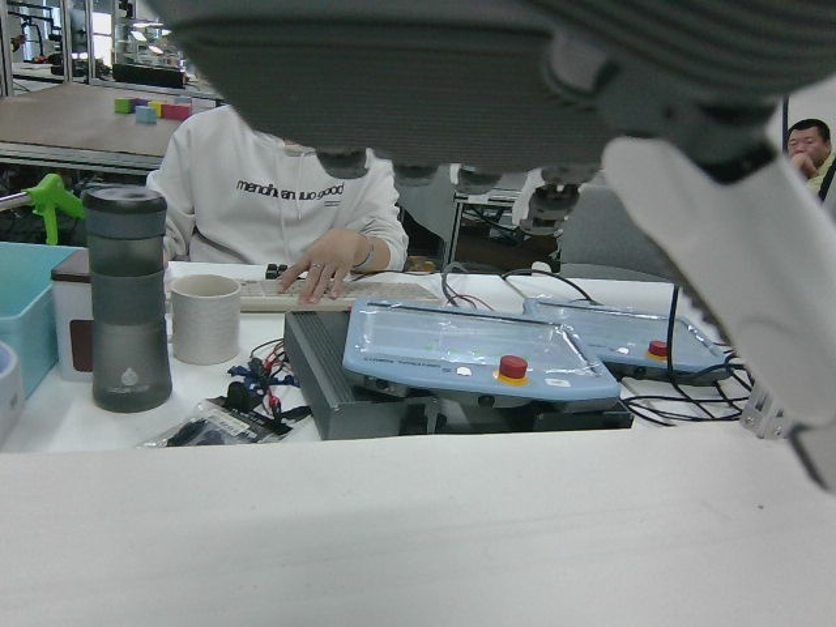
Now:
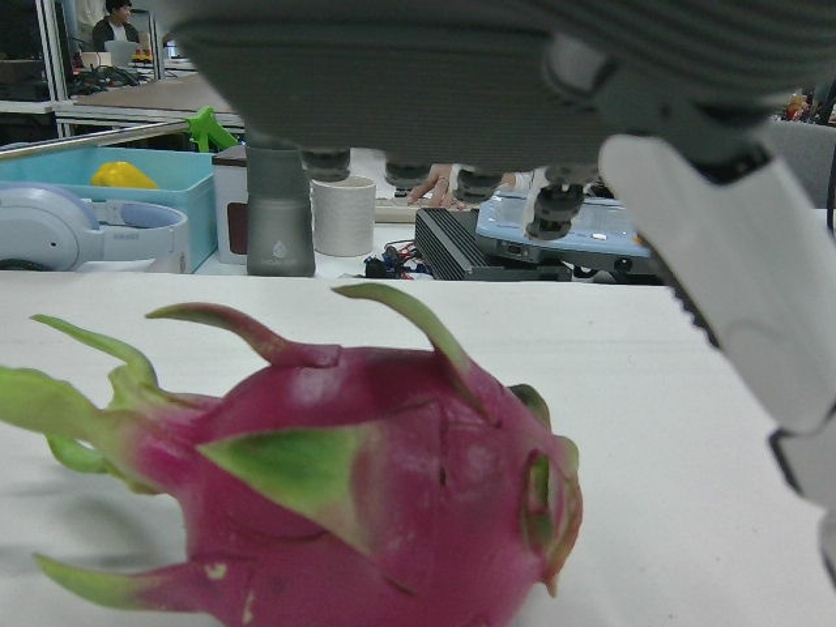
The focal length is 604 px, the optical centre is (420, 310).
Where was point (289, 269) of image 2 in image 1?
[141, 394]
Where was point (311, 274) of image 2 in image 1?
[167, 396]
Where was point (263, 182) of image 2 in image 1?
[109, 306]
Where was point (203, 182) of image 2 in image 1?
[39, 299]
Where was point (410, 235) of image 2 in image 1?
[281, 333]
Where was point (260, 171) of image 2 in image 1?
[106, 296]
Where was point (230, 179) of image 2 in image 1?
[72, 295]
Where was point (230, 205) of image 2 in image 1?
[73, 322]
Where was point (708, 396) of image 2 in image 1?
[557, 601]
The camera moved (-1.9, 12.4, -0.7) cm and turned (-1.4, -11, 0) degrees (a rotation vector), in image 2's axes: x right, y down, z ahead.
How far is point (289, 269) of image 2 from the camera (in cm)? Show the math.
In image 1: (141, 394)
Lens distortion: small
Corrected for the turn = (141, 394) rotated by (1.4, 11, 0) degrees = (272, 374)
Parallax in y = 374 - 269 = 105 px
Pixels from centre = 374 - 310 = 64 px
Depth = (focal length * move down - pixels from centre * move ahead) / parallax = (604 * 12.4 - 64 * (-0.7)) / 105 = (7489.6 - (-44.8)) / 105 = 7534.4 / 105 = 71.8 cm
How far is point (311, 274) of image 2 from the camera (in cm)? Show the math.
In image 1: (167, 396)
Lens distortion: small
Corrected for the turn = (167, 396) rotated by (1.4, 11, 0) degrees = (295, 376)
Parallax in y = 376 - 274 = 102 px
Pixels from centre = 376 - 310 = 66 px
Depth = (focal length * move down - pixels from centre * move ahead) / parallax = (604 * 12.4 - 66 * (-0.7)) / 102 = (7489.6 - (-46.2)) / 102 = 7535.8 / 102 = 73.9 cm
